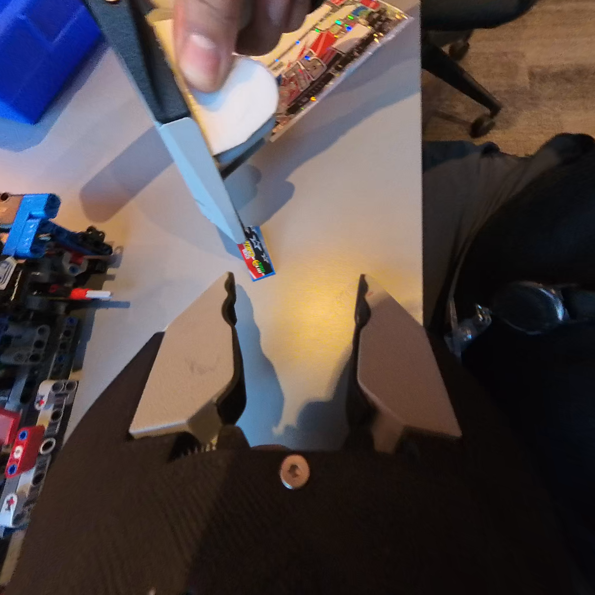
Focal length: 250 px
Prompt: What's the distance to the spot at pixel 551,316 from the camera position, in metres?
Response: I'd estimate 0.128 metres.

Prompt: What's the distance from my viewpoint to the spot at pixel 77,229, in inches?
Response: About 7.5 inches.

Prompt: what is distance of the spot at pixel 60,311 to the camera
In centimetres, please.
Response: I'd estimate 16.4 centimetres.

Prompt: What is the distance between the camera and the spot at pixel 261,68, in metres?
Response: 0.116 metres from the camera.

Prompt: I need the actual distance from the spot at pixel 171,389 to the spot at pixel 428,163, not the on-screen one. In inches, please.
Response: Estimated: 12.6 inches.

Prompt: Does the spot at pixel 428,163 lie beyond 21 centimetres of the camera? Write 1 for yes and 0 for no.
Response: 1

